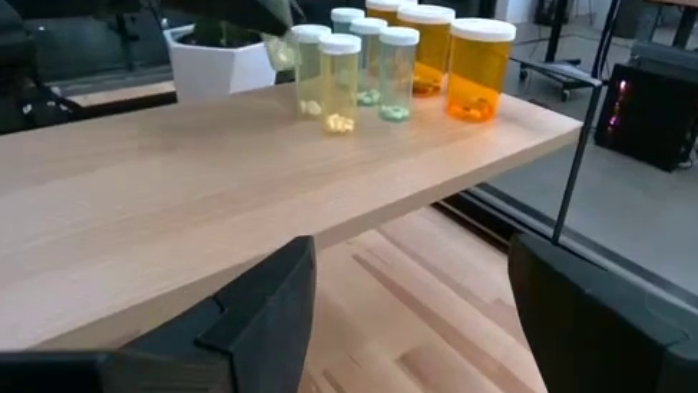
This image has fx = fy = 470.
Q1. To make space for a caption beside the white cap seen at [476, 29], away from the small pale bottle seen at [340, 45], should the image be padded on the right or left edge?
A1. right

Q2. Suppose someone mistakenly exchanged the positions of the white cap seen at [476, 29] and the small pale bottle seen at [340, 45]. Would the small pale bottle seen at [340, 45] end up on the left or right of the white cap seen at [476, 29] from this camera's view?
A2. right

